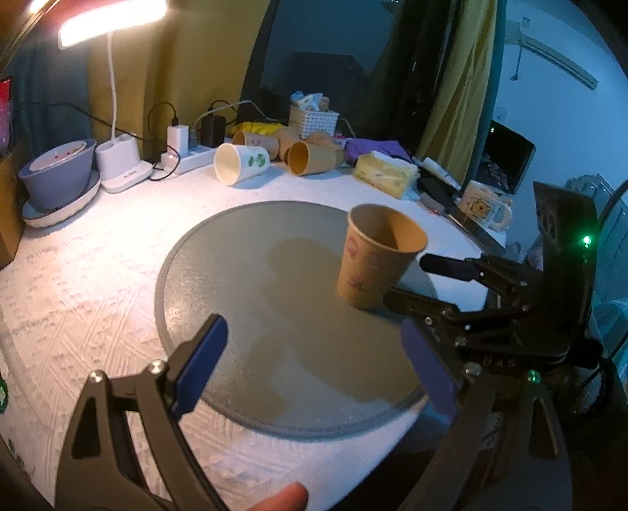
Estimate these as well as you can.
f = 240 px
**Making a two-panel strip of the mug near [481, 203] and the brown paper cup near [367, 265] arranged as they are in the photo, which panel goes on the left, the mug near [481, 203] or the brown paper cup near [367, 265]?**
the brown paper cup

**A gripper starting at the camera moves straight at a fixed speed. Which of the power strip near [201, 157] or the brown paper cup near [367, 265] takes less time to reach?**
the brown paper cup

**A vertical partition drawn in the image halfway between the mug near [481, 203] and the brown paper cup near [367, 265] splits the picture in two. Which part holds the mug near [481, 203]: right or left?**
right

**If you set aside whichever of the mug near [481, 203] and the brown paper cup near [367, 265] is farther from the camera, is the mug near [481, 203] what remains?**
no

